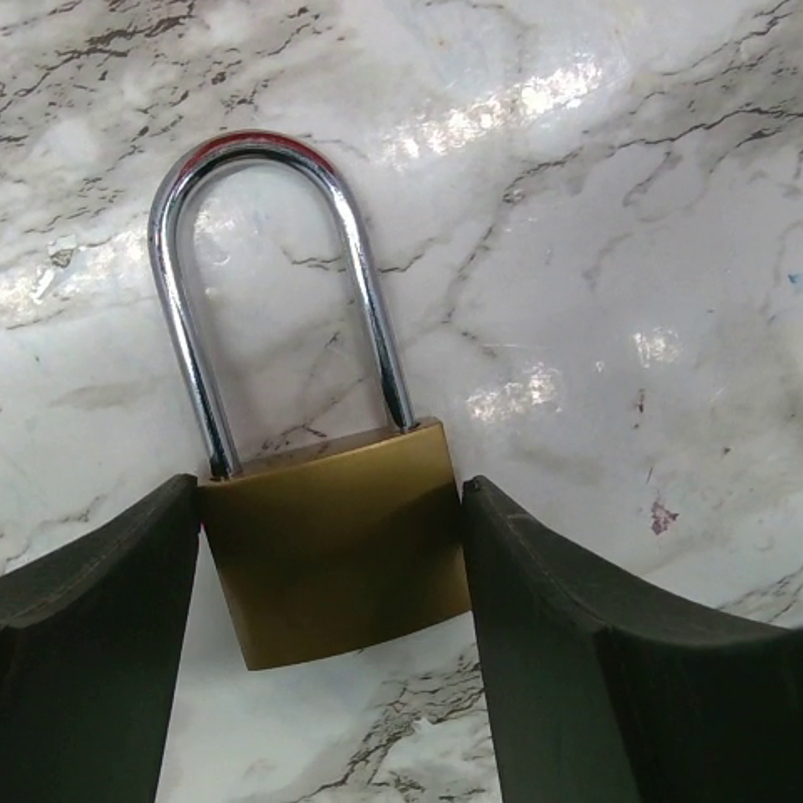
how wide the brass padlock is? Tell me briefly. Close to 5 centimetres.
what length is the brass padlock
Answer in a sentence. That's around 12 centimetres.
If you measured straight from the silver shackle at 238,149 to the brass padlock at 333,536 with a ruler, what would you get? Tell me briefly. Looks like 9 centimetres.
